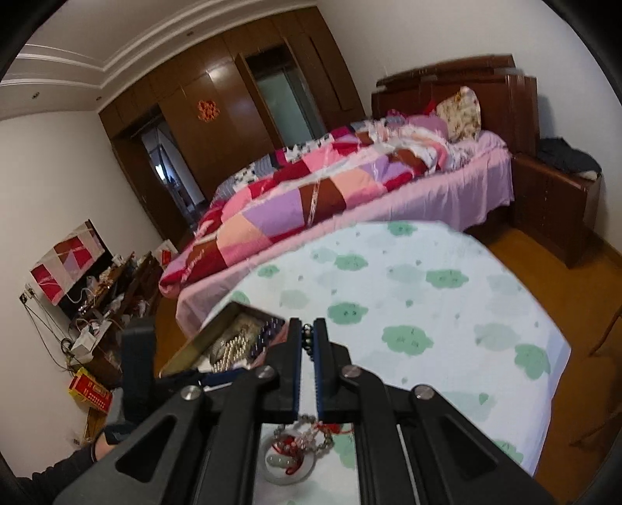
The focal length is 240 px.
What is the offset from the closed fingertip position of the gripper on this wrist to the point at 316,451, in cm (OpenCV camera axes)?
(1.3, 17.2, 7.6)

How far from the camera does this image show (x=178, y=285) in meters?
0.984

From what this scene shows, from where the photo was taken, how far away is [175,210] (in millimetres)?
3676

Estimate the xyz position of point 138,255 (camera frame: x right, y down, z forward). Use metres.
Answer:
(-2.052, -0.123, 2.460)

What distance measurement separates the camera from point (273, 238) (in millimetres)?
952

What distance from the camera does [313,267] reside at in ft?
1.588

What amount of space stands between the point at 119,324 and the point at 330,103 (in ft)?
11.615

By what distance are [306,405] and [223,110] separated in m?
3.425

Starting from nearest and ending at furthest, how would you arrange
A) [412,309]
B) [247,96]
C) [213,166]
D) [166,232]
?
1. [412,309]
2. [247,96]
3. [213,166]
4. [166,232]

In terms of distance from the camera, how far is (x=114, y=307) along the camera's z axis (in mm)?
1428

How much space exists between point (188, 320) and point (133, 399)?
942 mm

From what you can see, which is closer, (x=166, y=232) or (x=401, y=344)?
(x=401, y=344)

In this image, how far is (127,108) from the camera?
2.164 m

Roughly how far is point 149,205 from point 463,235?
3786 mm

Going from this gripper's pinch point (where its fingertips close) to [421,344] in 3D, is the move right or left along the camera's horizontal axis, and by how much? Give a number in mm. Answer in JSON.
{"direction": "right", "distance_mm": 150}

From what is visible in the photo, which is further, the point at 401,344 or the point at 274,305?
the point at 274,305

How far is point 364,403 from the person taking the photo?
0.062 m

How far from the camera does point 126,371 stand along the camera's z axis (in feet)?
0.409

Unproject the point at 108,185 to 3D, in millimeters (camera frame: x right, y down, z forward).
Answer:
(-2508, -1032, 2168)

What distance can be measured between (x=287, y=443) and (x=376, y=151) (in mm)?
1280

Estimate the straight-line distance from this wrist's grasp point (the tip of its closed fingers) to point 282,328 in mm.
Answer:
201

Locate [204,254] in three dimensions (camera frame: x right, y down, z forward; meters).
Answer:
(-0.436, -0.048, 0.984)

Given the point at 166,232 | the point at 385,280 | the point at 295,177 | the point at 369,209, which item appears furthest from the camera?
the point at 166,232

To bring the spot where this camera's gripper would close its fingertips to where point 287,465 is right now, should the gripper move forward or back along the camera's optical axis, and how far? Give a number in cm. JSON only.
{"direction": "forward", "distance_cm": 6.7}

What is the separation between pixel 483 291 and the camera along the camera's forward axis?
0.268m

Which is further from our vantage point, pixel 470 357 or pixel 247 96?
pixel 247 96

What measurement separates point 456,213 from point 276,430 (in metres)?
1.117
